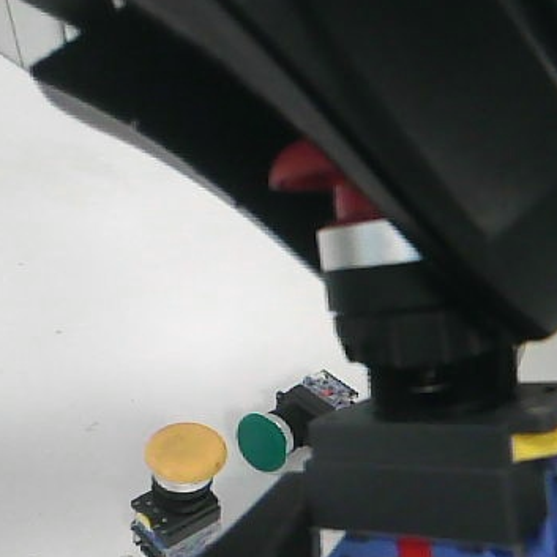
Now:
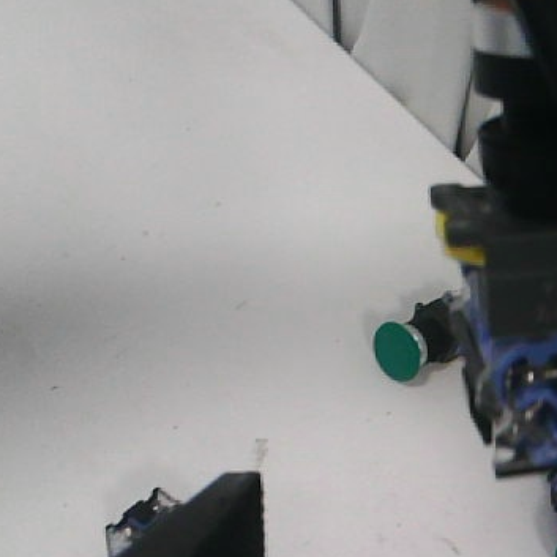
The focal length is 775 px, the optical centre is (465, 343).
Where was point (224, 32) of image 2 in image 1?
[52, 168]
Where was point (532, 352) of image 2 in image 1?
moved
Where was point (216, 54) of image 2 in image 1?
[45, 189]
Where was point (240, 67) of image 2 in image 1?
[72, 197]
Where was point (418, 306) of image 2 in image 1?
[279, 395]
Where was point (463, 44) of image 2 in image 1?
hidden
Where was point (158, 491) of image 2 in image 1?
out of view
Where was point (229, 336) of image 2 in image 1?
[81, 458]
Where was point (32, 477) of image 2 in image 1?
out of view
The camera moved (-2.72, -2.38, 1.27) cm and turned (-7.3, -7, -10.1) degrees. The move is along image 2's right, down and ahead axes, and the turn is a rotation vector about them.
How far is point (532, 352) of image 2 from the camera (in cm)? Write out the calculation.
Same point in image 1: it moved, so can't triangulate
Depth ≈ 12.3 cm
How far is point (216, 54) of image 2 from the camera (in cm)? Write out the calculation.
Same point in image 1: (45, 189)
Lens distortion: too large to triangulate
Depth ≈ 64.7 cm
